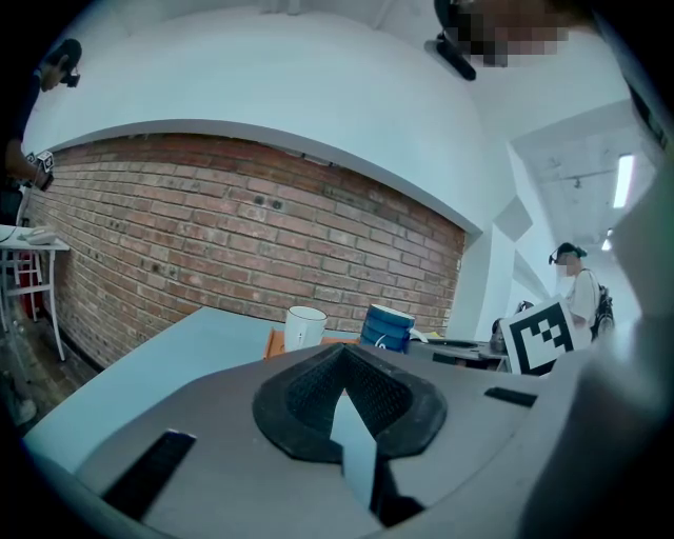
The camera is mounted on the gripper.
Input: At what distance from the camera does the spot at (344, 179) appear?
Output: approximately 62.3 cm
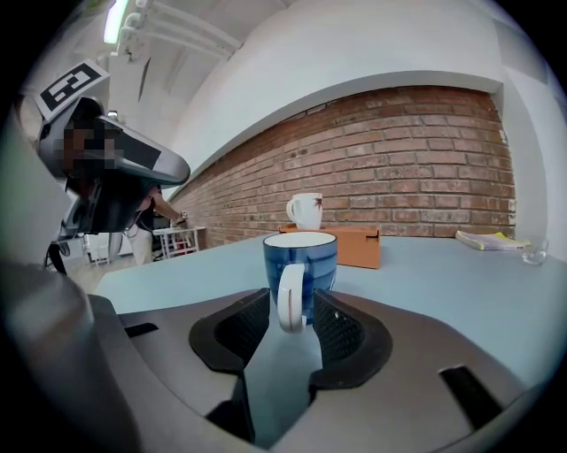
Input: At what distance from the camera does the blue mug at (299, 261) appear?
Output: approximately 10.7 cm
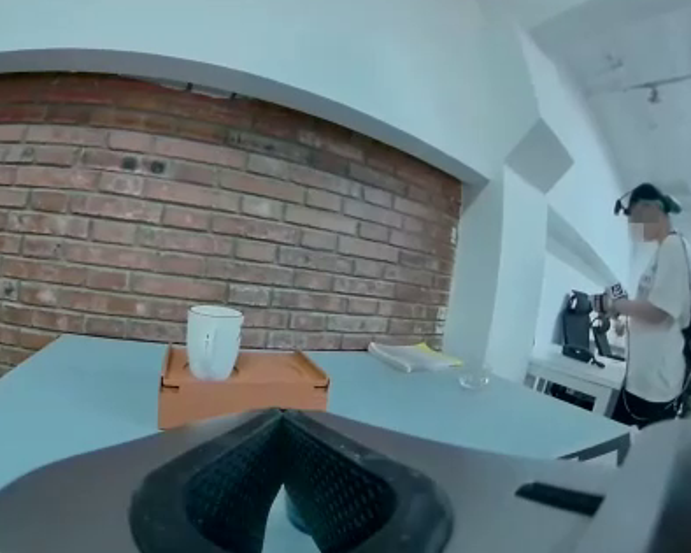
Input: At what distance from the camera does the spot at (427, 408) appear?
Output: approximately 50.8 cm
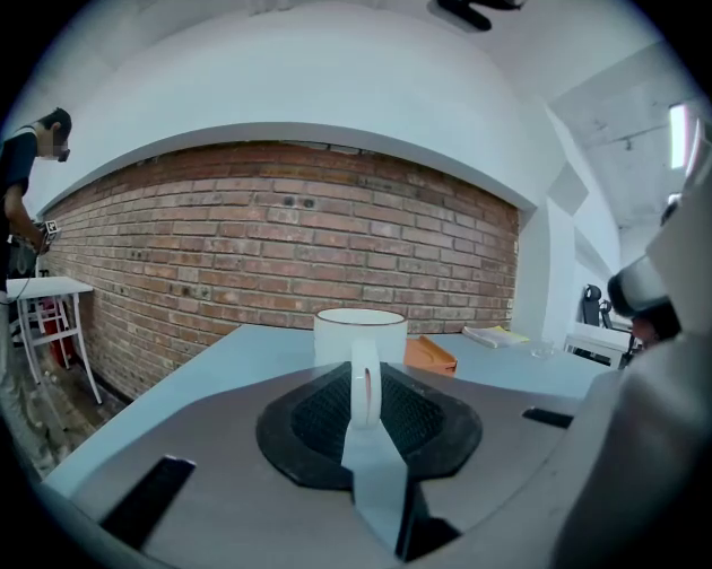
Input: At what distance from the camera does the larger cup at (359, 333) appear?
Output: approximately 11.1 cm
